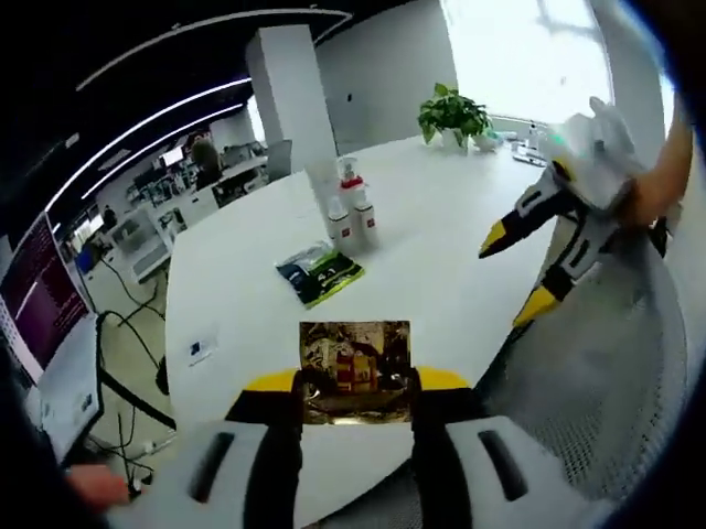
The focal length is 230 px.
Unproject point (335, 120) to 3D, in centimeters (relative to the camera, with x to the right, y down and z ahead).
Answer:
(-34.3, -237.7, 329.7)

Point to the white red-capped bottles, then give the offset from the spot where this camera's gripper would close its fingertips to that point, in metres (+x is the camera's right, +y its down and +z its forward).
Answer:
(353,214), offset (-0.003, -0.140, 0.280)

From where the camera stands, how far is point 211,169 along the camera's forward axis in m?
1.99

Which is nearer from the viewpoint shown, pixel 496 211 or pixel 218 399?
pixel 218 399

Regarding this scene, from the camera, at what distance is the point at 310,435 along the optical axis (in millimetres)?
197

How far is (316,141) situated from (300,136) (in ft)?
0.78

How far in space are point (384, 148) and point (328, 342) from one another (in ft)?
4.63

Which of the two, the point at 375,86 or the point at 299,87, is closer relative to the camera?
the point at 299,87

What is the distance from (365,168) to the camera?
0.96m

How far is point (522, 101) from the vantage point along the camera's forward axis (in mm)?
1416

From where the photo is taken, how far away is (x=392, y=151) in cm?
118.6

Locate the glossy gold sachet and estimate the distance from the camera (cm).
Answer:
[355, 355], 10.2 cm

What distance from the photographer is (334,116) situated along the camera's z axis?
3.26 meters

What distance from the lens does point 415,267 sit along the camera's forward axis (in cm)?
38.1

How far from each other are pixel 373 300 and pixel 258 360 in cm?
19.0

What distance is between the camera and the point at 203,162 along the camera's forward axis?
2174 millimetres

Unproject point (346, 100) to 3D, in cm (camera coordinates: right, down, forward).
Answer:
(-15.0, -251.4, 292.1)

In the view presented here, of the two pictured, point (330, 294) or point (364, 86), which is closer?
point (330, 294)

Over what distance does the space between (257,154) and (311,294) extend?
4.10m
